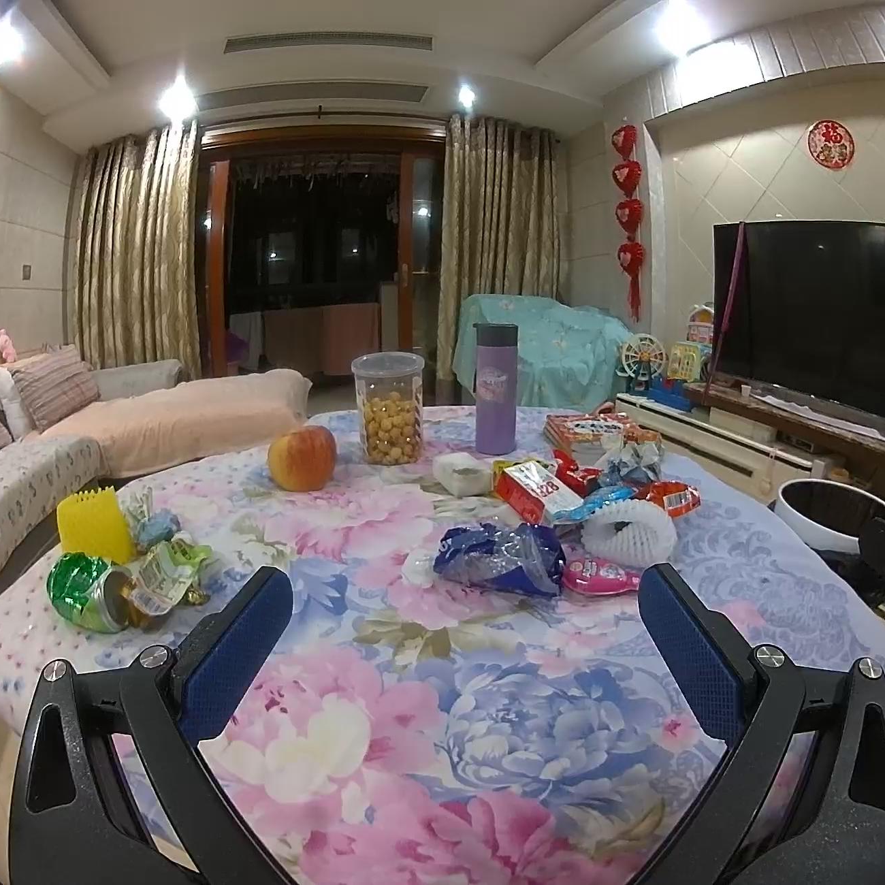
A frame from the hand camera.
The estimated width of the blue wrapper seen at (518,560) is 5 cm.
Tip to tip, the blue wrapper seen at (518,560) measures about 10 cm.
